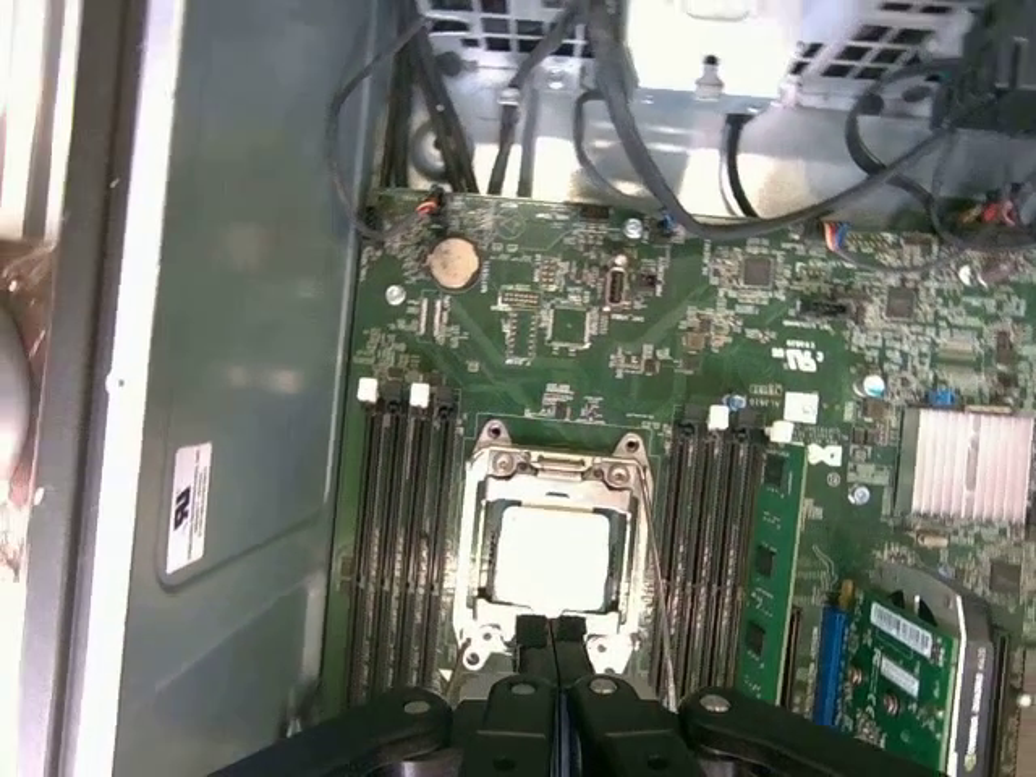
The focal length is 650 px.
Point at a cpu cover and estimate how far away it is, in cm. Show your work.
Pixel: (551, 473)
Edges: (459, 543), (656, 558)
Size in the image = sqrt((656 - 459)^2 + (558 - 543)^2) = 198 px
Real size ≈ 8.0 cm
Depth = focal length * real size / size in the image = 650 * 8.0 / 198 = 26.3 cm
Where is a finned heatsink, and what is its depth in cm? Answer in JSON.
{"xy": [970, 462], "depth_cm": 24.5}
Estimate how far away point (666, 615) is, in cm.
25.8
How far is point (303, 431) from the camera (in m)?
0.230
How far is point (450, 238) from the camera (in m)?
0.259
